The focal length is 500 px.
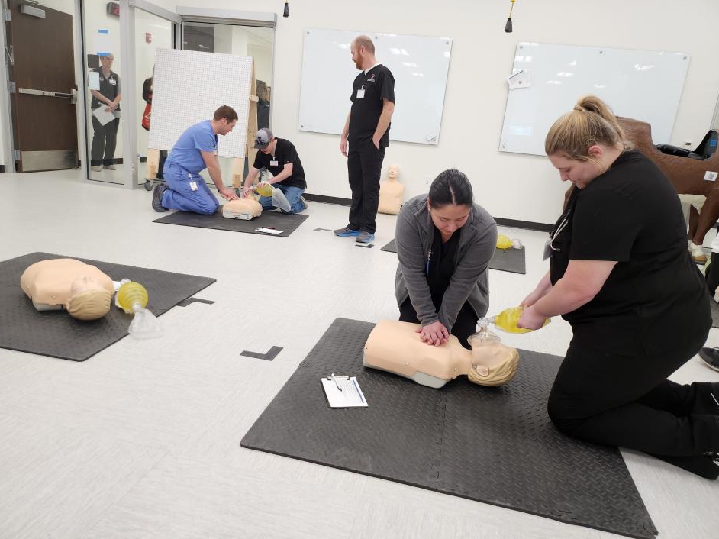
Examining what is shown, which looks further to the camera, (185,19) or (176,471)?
(185,19)

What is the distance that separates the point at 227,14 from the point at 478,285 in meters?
4.99

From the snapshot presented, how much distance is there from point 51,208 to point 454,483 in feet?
13.5

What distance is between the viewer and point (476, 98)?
5303 mm

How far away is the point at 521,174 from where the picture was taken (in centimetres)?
539

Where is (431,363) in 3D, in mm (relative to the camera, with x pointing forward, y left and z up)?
(1776, -256, -332)

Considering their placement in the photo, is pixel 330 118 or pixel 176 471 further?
pixel 330 118

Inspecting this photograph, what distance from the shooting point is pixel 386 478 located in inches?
53.3

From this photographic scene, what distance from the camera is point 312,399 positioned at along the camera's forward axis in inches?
66.4

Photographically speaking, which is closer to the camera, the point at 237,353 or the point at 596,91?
the point at 237,353

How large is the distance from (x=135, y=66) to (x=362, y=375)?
497cm

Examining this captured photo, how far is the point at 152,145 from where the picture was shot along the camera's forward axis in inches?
216

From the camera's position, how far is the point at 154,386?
168 cm

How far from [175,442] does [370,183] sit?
293cm

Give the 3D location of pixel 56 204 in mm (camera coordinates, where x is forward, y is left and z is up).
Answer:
(4301, 2597, 552)

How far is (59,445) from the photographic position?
1361 millimetres

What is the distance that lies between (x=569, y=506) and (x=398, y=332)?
788 millimetres

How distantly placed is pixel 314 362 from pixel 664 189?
1.30m

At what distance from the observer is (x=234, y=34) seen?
6.05 m

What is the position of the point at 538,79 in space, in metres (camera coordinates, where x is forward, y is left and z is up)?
(5.10, -1.83, 1.93)

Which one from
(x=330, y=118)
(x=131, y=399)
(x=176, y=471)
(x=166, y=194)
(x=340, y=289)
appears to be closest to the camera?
(x=176, y=471)

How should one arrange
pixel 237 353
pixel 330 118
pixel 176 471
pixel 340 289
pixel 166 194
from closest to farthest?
pixel 176 471 → pixel 237 353 → pixel 340 289 → pixel 166 194 → pixel 330 118

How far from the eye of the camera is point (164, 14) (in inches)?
219
